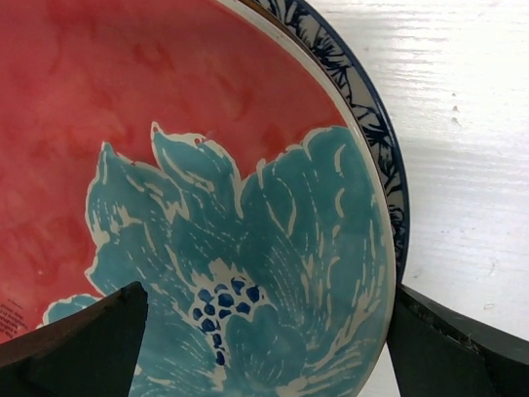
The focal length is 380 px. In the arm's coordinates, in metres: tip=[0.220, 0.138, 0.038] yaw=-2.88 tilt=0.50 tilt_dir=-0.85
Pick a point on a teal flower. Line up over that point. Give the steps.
Teal flower: pixel (265, 271)
Where the gripper would land: (262, 288)
Error right in the picture ~ 0.002 m
Error up in the picture ~ 0.007 m
Picture right, in the arm's axes = (cos(yaw), sin(yaw)) = (cos(-2.88), sin(-2.88)) = (-0.966, -0.259)
Picture up, in the arm's axes = (-sin(yaw), cos(yaw)) = (0.259, -0.966)
Move = error right * picture right + error up * picture up = 0.002 * (-0.966, -0.259) + 0.007 * (0.259, -0.966) = (0.000, -0.007) m
Target = tip + move = (0.220, 0.138) + (0.000, -0.007) = (0.220, 0.131) m
Length of the move = sqrt(0.000**2 + (-0.007)**2) = 0.007 m
Already lined up (within 0.02 m)? 0.007 < 0.02, so yes
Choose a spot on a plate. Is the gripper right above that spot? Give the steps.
Plate: pixel (157, 139)
Where the gripper would land: (262, 288)
Error right in the picture ~ -0.039 m
Error up in the picture ~ 0.055 m
Picture right, in the arm's axes = (cos(yaw), sin(yaw)) = (cos(-2.88), sin(-2.88)) = (-0.966, -0.259)
Picture up, in the arm's axes = (-sin(yaw), cos(yaw)) = (0.259, -0.966)
Move = error right * picture right + error up * picture up = -0.039 * (-0.966, -0.259) + 0.055 * (0.259, -0.966) = (0.052, -0.043) m
Target = tip + move = (0.220, 0.138) + (0.052, -0.043) = (0.272, 0.095) m
Length of the move = sqrt(0.052**2 + (-0.043)**2) = 0.067 m
Lined up (within 0.02 m)? 0.067 >= 0.02, so no
